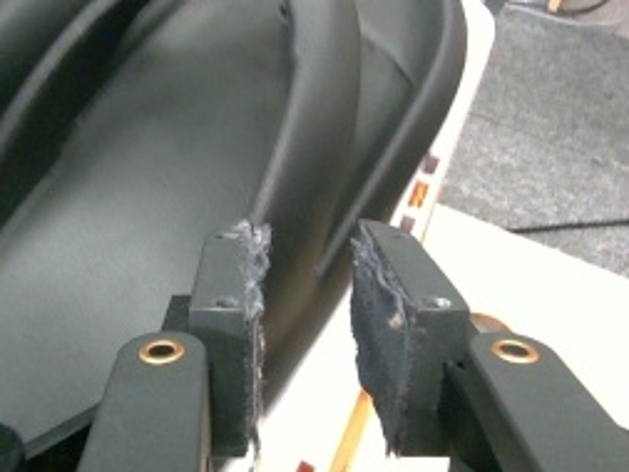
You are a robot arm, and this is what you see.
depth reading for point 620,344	12.9 inches
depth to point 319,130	6.1 inches
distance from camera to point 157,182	7.2 inches
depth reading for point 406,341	3.1 inches
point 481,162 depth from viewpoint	47.0 inches
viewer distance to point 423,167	7.5 inches
